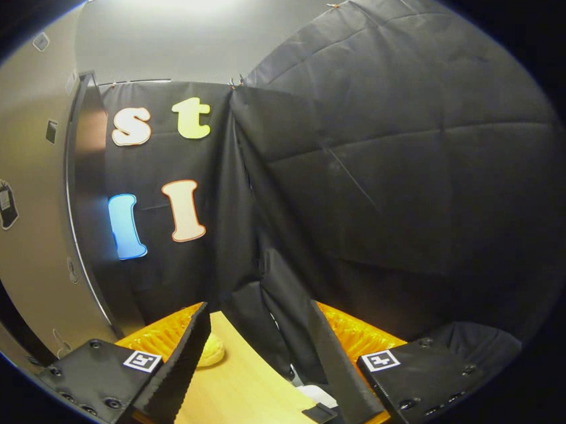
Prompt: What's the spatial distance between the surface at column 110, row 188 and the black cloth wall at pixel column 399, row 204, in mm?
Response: 986 mm

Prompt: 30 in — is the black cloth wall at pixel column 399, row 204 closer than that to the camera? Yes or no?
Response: yes

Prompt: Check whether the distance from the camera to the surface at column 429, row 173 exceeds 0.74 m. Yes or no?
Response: no

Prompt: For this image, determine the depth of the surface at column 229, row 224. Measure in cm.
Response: 102 cm

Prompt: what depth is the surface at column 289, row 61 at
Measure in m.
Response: 0.61 m

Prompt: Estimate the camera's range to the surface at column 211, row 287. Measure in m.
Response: 0.99 m

